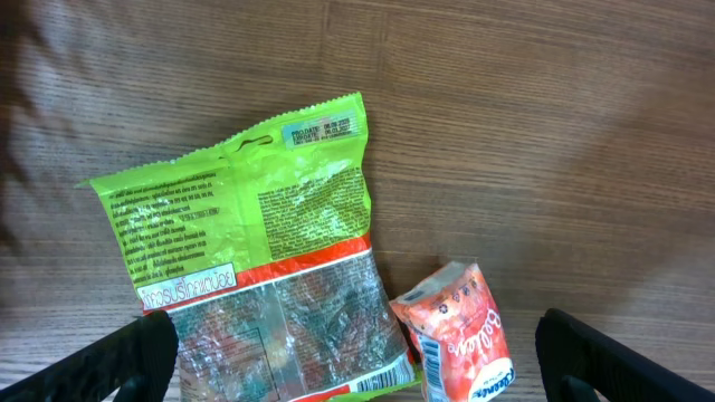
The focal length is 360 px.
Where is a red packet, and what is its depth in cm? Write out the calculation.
Location: (448, 312)
Edges: (419, 350), (500, 320)
Apparent span = √((500 - 419)² + (350 - 320)²) = 86 px
Actual span ≈ 4.7 cm
Distance from the camera = focal length × actual span / apparent span = 360 × 4.7 / 86 = 19.7 cm
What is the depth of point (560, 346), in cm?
8.5
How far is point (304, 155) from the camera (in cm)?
19.1
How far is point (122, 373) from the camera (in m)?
0.075
